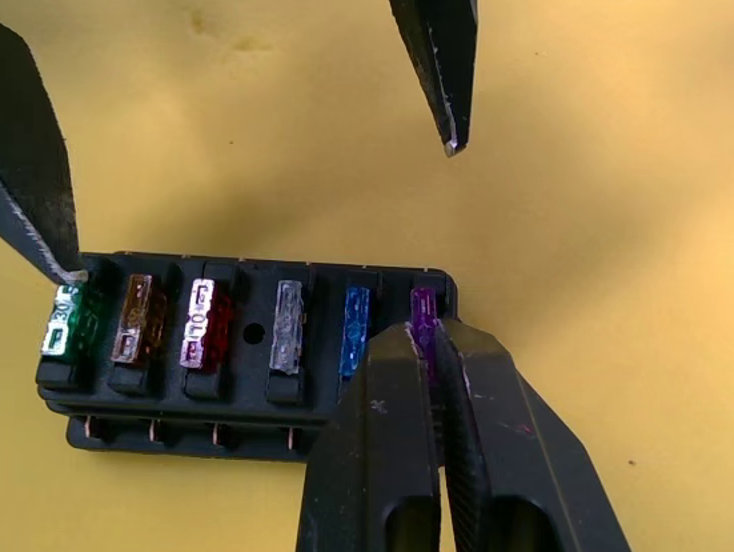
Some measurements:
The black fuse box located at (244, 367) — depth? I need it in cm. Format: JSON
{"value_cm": 12.5}

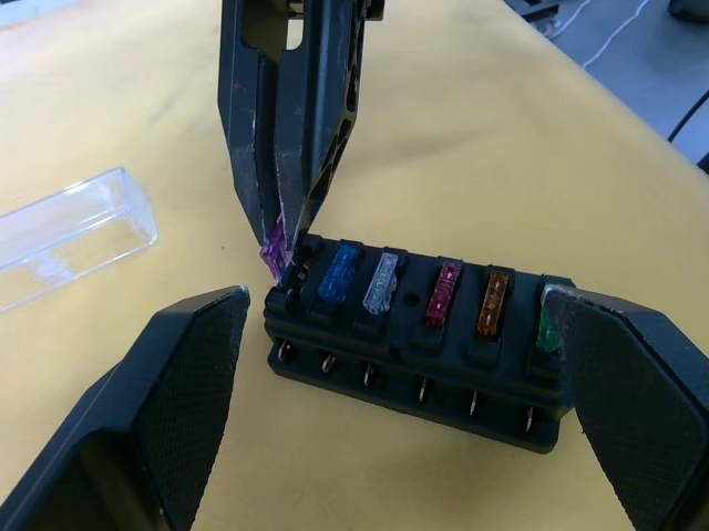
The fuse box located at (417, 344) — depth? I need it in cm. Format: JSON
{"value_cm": 12.3}

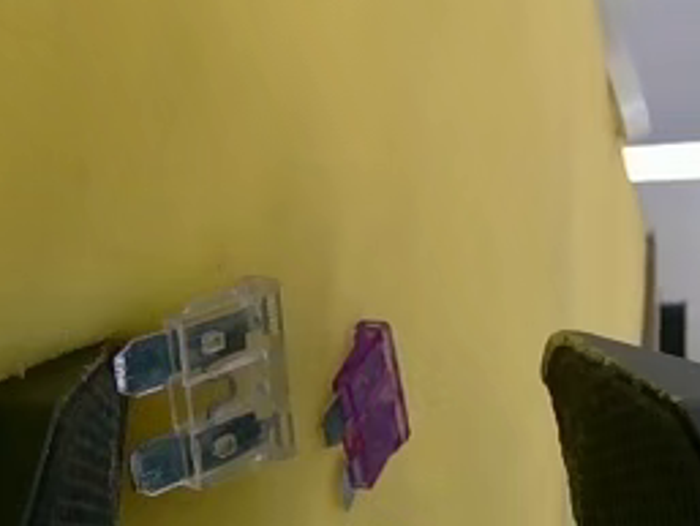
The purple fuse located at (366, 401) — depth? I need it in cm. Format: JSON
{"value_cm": 14.6}

